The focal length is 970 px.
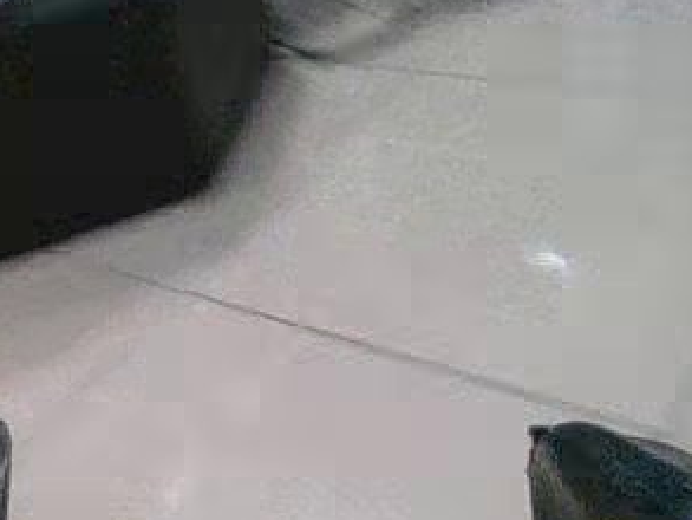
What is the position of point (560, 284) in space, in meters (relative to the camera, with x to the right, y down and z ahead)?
(0.206, 0.027, 0.990)

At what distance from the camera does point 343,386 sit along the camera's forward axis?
0.924 meters

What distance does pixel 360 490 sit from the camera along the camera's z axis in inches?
32.73

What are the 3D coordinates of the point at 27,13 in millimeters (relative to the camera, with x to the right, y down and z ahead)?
(-340, -263, 1023)

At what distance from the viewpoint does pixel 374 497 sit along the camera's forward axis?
0.826 m

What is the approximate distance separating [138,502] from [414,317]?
0.329 metres

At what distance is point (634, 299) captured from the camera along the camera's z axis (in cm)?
96.4

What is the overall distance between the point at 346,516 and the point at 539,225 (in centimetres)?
40.3

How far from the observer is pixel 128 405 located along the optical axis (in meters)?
0.939

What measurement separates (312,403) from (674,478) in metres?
0.838

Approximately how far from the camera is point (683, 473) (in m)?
0.086

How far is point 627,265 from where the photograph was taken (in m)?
0.997

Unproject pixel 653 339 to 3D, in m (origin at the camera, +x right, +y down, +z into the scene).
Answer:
(0.273, 0.075, 0.924)

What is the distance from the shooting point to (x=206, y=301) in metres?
1.048

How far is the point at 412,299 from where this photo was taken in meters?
1.005

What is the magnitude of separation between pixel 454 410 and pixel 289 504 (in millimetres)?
174
